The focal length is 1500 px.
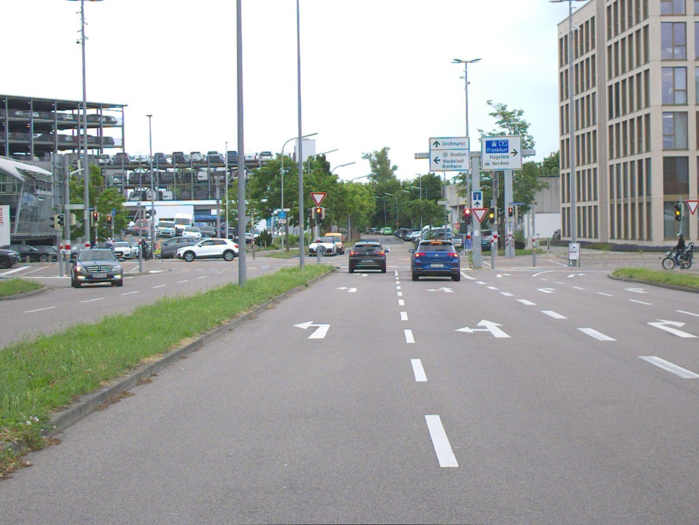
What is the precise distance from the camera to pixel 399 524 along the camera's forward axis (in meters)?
8.07

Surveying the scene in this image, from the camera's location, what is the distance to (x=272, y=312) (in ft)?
99.8

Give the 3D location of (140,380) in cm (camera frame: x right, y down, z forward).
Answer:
(-213, 119, 1521)

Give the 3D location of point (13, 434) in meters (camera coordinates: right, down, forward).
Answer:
(-2.35, 1.19, 10.49)

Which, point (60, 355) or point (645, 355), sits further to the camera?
point (645, 355)

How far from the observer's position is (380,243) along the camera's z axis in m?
68.2

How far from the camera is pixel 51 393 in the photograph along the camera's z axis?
43.2 ft

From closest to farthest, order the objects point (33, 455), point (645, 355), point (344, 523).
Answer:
point (344, 523) → point (33, 455) → point (645, 355)

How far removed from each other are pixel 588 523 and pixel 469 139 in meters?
69.2

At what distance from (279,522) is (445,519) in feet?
3.00

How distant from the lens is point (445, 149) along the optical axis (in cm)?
7689

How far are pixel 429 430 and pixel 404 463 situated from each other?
1.79 m

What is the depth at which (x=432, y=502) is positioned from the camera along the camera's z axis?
8.79m

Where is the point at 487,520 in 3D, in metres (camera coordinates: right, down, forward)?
(0.75, 1.40, 8.18)

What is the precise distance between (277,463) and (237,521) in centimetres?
201

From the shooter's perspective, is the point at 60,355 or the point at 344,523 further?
the point at 60,355

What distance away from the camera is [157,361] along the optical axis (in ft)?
56.0

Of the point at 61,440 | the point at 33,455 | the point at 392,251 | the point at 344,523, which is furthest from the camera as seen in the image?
the point at 392,251

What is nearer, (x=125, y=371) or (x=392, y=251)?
(x=125, y=371)

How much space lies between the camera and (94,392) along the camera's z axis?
13.4 m

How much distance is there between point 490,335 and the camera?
78.9 ft

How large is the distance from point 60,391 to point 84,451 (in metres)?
2.75

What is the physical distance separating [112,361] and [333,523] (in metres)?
8.05
